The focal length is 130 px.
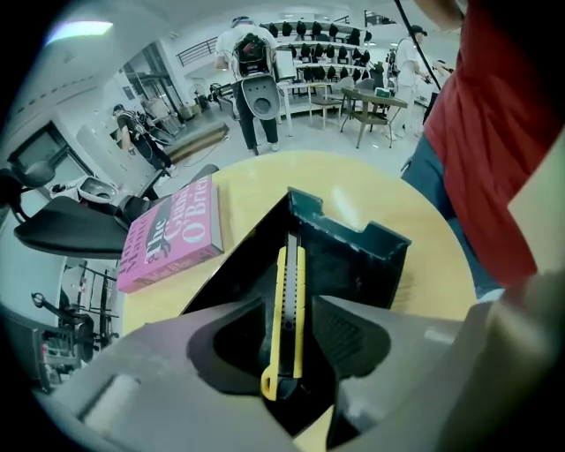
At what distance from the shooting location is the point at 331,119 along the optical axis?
1845 millimetres

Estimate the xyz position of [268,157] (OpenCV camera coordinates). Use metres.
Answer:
(-0.039, -0.162, 0.274)

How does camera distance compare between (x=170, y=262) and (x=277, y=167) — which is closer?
(x=170, y=262)

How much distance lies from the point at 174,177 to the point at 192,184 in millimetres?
2528

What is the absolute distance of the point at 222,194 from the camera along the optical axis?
0.754 ft

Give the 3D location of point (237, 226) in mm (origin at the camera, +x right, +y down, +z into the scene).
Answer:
(-68, -5, 182)

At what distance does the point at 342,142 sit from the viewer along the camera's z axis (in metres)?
1.452

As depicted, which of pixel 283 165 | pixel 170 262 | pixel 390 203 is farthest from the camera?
pixel 283 165

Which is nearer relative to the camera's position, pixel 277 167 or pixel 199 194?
pixel 199 194

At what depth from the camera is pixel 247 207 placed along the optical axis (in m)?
0.200

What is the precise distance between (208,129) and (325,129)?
238.9 cm

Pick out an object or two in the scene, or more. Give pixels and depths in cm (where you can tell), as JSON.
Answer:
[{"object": "yellow utility knife", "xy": [290, 273]}, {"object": "book", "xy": [172, 233], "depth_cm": 15.9}, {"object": "box", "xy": [354, 257]}]

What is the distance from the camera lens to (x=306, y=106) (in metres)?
1.890

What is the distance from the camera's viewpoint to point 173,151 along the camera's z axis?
7.057 ft

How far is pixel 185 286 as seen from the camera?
0.136 metres

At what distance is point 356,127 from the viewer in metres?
1.638

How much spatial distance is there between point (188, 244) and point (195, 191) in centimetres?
11.8

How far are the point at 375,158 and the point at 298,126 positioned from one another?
4.281 feet
